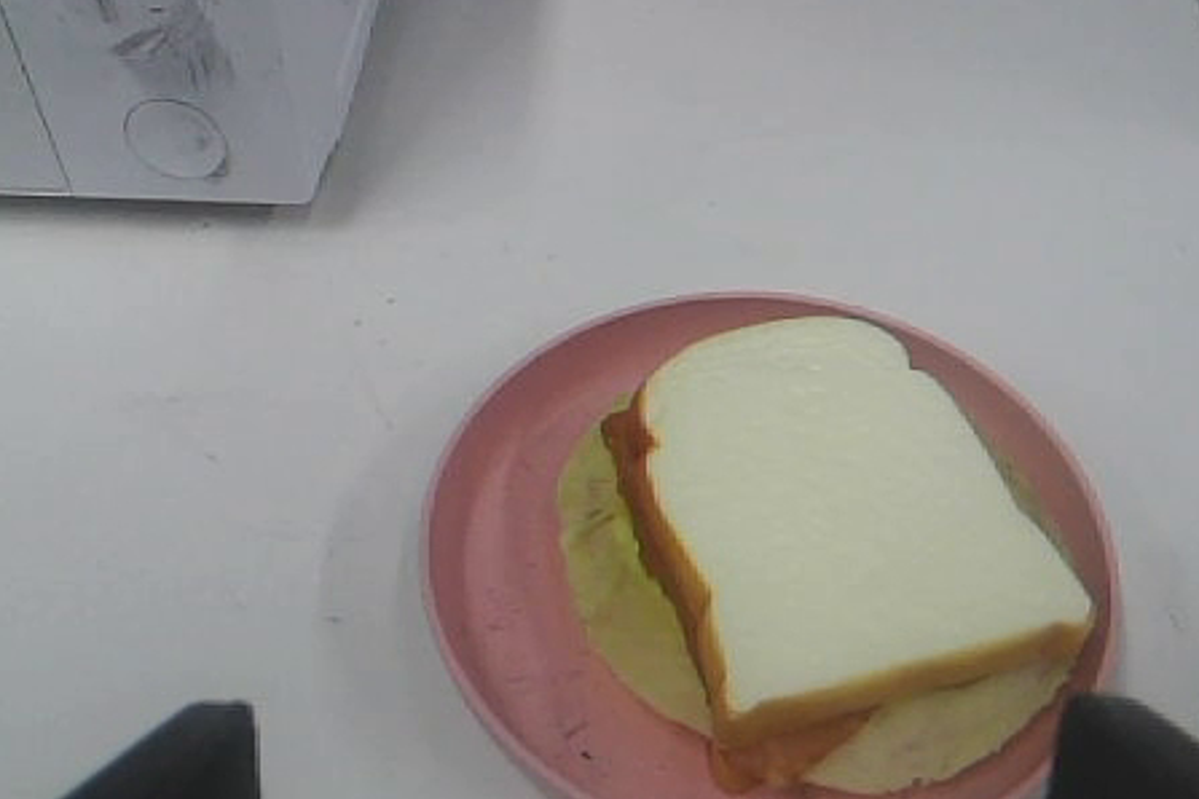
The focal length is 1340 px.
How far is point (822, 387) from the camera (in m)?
0.41
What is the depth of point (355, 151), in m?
0.56
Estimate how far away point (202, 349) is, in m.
0.49
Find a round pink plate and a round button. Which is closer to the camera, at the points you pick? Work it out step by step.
Round pink plate: at (537, 687), depth: about 39.4 cm
Round button: at (175, 138), depth: about 49.2 cm
Comparison: 39.4 < 49.2
Closer to the camera: round pink plate
